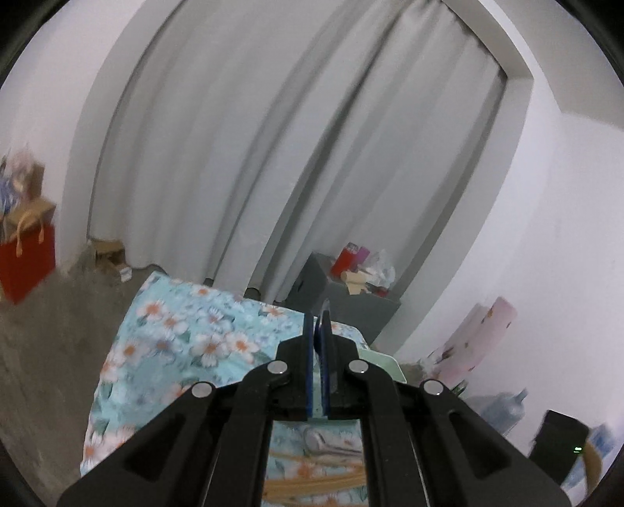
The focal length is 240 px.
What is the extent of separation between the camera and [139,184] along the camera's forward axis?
90.4 cm

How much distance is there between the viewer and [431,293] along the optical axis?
1402 mm

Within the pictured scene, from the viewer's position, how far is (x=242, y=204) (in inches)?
44.03

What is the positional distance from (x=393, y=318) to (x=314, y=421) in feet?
4.522

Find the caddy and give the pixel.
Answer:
[384, 365]

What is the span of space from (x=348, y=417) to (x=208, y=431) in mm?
44

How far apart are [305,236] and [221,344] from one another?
2.862 feet

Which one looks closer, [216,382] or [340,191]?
[216,382]

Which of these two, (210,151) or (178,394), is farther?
(210,151)

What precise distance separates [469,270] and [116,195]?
2.106 metres

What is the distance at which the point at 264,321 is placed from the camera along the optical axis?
495 mm

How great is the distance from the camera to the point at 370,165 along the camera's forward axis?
47.76 inches

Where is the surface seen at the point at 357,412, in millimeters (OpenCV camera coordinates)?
(15, 48, 65)

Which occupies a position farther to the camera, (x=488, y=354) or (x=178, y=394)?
(x=488, y=354)

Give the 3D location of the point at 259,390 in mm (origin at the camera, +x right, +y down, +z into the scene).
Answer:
(-16, 39, 64)

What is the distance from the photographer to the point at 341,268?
4.044 ft

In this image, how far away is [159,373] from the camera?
0.270m

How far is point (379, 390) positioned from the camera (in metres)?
0.064
